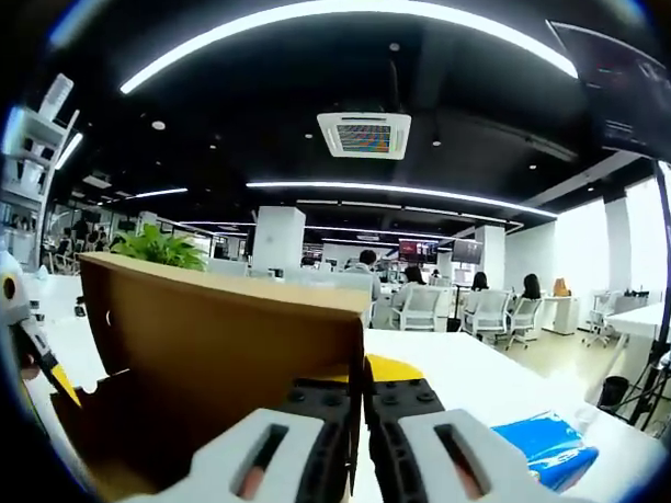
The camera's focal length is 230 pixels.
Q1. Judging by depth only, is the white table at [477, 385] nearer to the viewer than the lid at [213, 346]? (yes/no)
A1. No.

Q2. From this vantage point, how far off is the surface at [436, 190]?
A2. Approximately 12.9 feet.

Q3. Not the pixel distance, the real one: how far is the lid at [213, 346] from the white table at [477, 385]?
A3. Approximately 1.8 feet.

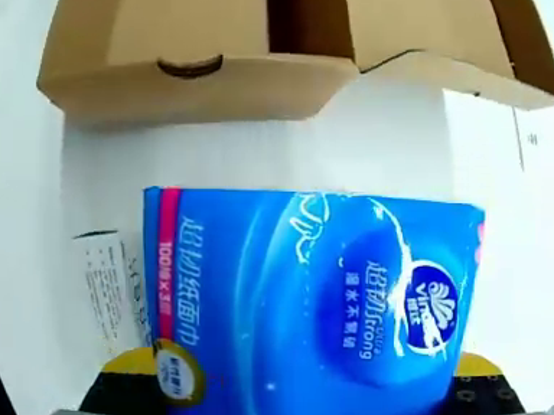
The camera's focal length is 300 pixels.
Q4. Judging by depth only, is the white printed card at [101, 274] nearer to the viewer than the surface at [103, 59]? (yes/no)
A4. Yes.

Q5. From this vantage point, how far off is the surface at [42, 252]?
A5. Approximately 0.6 feet.

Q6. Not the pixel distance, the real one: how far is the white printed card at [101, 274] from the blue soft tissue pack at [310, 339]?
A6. Approximately 0.4 feet.

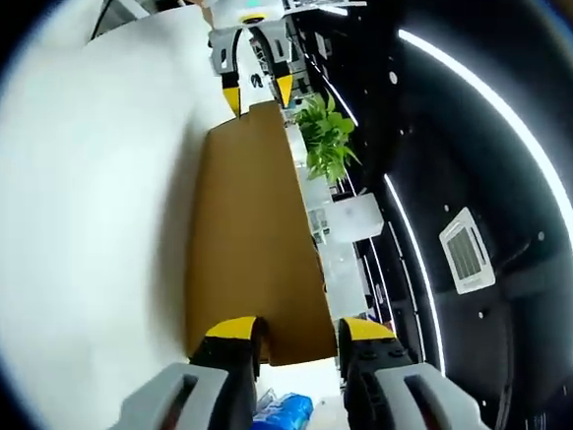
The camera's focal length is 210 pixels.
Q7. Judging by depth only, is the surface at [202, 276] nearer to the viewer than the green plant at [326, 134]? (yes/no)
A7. Yes.

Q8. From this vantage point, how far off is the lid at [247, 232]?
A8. Approximately 0.5 feet.

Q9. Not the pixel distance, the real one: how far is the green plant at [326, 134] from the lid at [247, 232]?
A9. Approximately 2.2 feet.

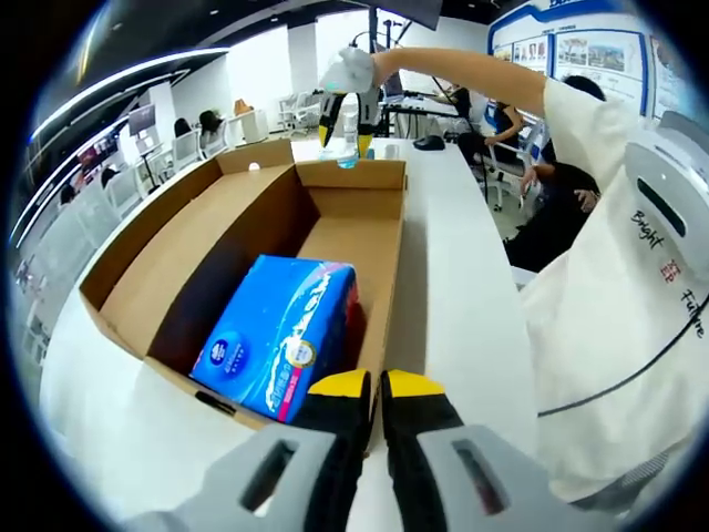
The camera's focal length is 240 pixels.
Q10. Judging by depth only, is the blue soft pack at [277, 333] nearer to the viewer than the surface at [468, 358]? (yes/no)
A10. Yes.

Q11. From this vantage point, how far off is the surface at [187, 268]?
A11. Approximately 0.5 feet.

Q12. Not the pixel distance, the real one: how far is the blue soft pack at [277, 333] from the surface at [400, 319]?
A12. Approximately 0.4 feet.

